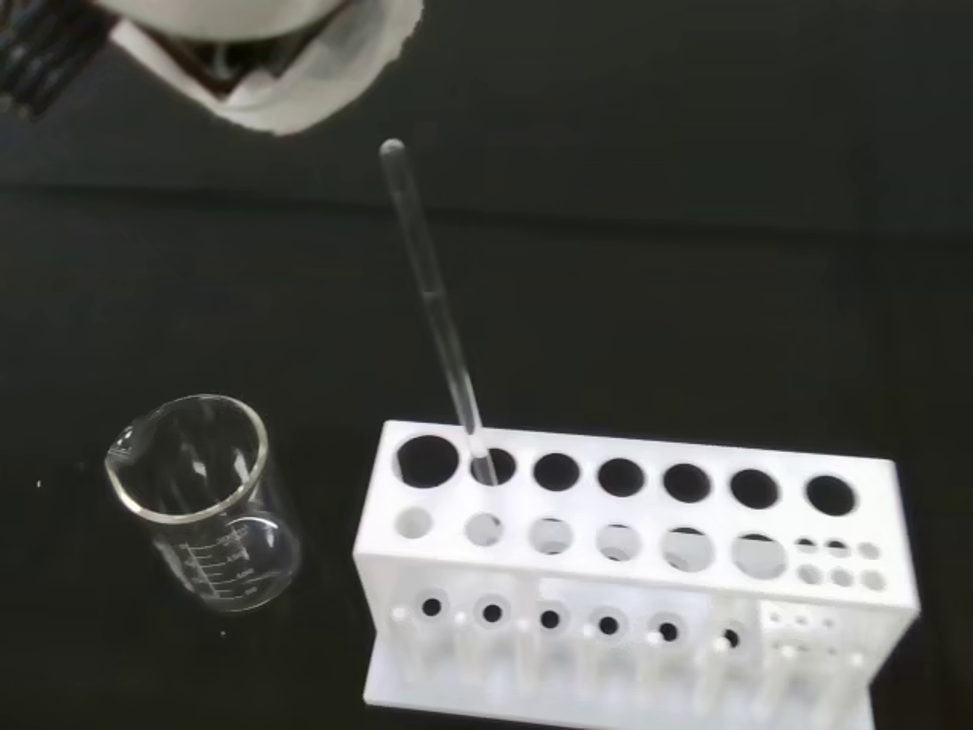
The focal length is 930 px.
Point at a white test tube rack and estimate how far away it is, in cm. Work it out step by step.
Location: (639, 584)
Edge pixels: (356, 563), (917, 608)
Apparent size = sqrt((917 - 356)^2 + (608 - 563)^2) = 563 px
Actual size ≈ 22.2 cm
Depth = focal length * actual size / apparent size = 930 * 22.2 / 563 = 36.7 cm
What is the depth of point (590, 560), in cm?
37.4
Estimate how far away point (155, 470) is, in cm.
43.0
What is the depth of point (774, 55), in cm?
75.1
